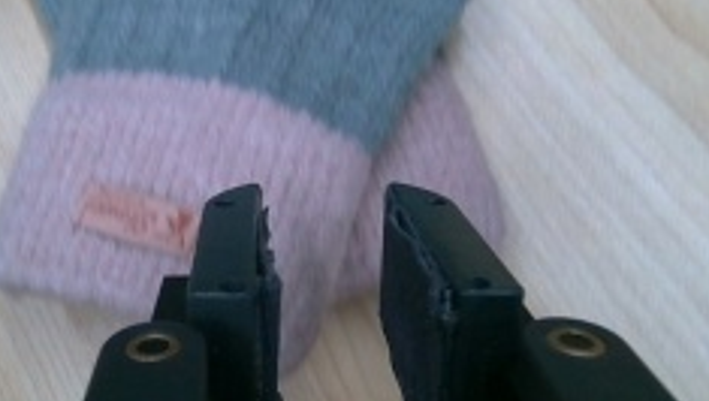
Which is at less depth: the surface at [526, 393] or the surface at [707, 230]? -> The surface at [526, 393].
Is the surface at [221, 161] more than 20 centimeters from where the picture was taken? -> No.
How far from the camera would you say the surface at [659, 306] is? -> Around 17 centimeters.
